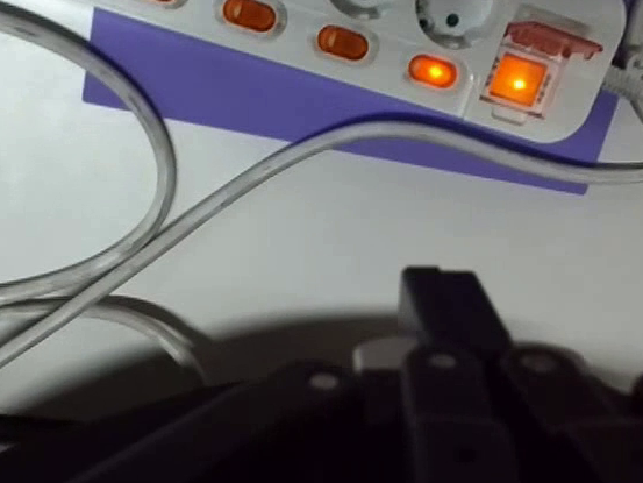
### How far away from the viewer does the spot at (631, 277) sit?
Roughly 18.5 inches.

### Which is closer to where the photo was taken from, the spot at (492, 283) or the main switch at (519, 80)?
The nearer one is the main switch at (519, 80).

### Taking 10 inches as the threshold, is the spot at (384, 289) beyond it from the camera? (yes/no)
yes

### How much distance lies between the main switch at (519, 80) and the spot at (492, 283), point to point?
roughly 4.9 inches

